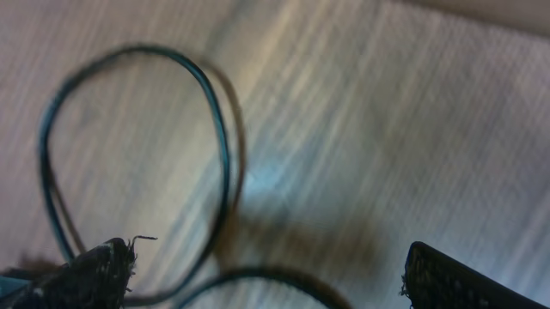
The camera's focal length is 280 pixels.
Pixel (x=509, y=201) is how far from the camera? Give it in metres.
Roughly 0.11 m.
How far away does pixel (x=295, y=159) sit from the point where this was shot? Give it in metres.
That's 0.14 m.
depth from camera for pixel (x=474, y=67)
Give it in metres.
Looks like 0.12 m.
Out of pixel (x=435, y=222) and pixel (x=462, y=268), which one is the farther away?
Pixel (x=435, y=222) lies farther out.
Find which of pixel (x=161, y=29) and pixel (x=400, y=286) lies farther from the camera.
Pixel (x=161, y=29) lies farther out.
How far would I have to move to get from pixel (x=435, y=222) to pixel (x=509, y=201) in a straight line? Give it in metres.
0.03 m
